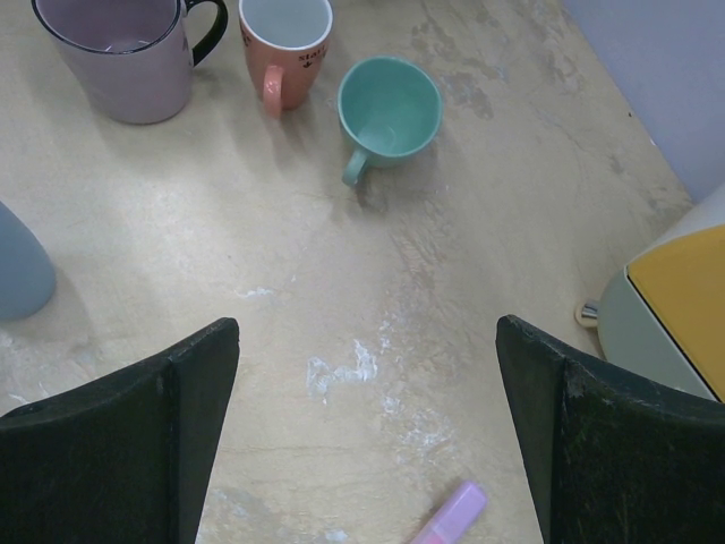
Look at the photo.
- When listing objects in order starting from the image's left edge, does the cup come before or after the gripper?
- Before
- To blur out the black handle for privacy, which half of the image can stay sharp, left or right?
- Right
